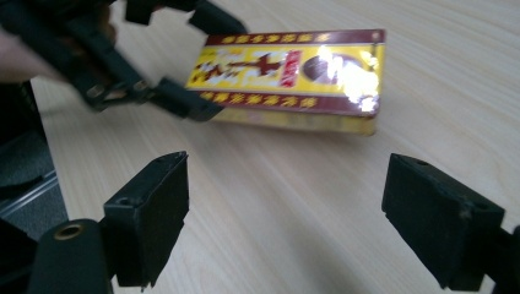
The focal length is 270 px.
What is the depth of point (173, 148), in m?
0.22
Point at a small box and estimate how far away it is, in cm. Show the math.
Pixel: (290, 80)
Endpoints: (194, 68), (380, 82)
Size in the image = sqrt((380 - 194)^2 + (82 - 68)^2) = 187 px
Physical size: about 11.8 cm
Distance from the camera = focal length * physical size / size in the image = 270 * 11.8 / 187 = 17.0 cm
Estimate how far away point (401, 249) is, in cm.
15.1
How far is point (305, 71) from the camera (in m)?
0.15
